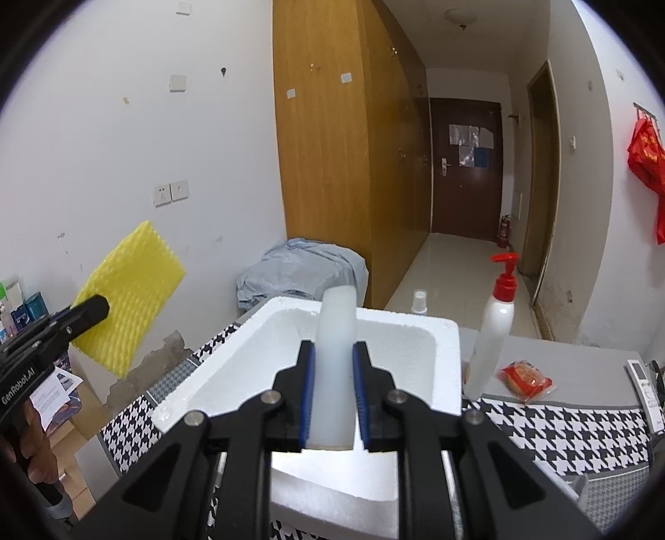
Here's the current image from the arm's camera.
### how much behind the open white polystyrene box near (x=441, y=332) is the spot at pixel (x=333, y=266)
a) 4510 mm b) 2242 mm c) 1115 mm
c) 1115 mm

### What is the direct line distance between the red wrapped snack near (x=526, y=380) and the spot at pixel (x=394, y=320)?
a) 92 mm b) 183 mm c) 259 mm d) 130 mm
c) 259 mm

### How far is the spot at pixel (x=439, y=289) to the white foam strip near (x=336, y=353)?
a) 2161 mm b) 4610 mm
a) 2161 mm

